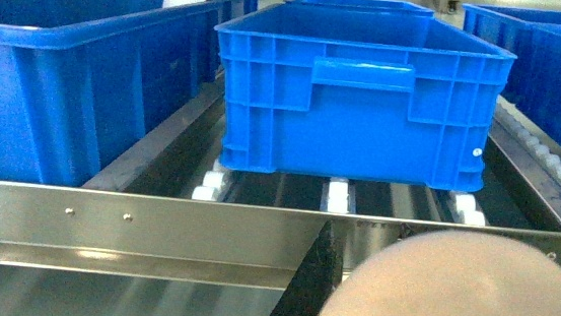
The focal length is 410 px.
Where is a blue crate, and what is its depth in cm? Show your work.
Position in the image: (348, 86)
Edge pixels: (226, 77), (496, 102)
Apparent span = sqrt((496 - 226)**2 + (102 - 77)**2) = 271 px
Real span ~ 29.1 cm
Depth = focal length * real span / apparent span = 410 * 29.1 / 271 = 44.0 cm
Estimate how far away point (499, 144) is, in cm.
56.8
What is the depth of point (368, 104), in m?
0.445
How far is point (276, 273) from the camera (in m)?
0.417
